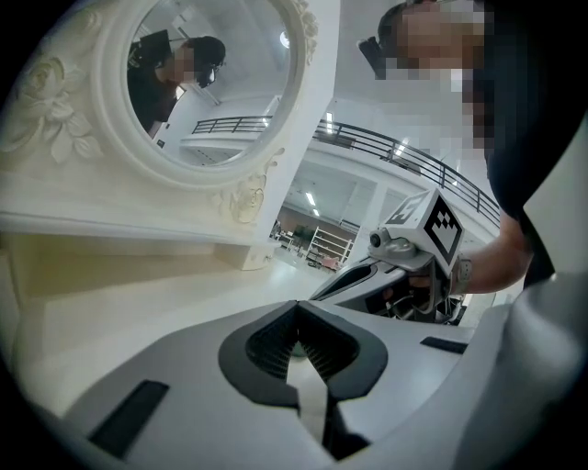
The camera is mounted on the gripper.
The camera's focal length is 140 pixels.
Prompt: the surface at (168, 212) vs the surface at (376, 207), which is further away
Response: surface at (376, 207)

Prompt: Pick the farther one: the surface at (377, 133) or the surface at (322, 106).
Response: surface at (377, 133)

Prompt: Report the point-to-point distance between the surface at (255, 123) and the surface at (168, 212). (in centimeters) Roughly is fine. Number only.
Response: 483

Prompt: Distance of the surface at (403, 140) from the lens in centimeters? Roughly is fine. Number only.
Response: 230

